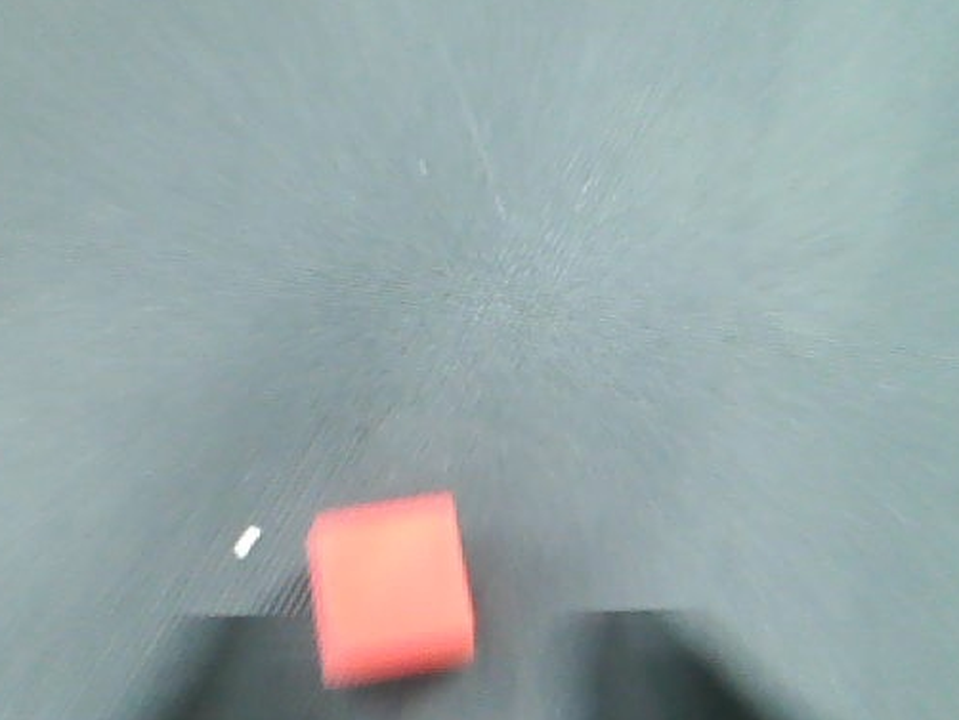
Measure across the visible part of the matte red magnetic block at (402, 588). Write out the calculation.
Real span: about 3.9 cm
Endpoints: (312, 603), (470, 578)
Span in the image = sqrt((470 - 312)^2 + (603 - 578)^2) = 160 px
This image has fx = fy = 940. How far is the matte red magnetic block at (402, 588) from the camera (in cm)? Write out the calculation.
Distance = focal length * real span / span in the image = 940 * 3.9 / 160 = 22.9 cm
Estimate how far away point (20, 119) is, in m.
0.322
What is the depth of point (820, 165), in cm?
31.9
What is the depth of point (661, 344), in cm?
29.4
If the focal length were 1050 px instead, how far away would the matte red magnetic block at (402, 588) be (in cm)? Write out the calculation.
Distance = focal length * real span / span in the image = 1050 * 3.9 / 160 = 25.6 cm
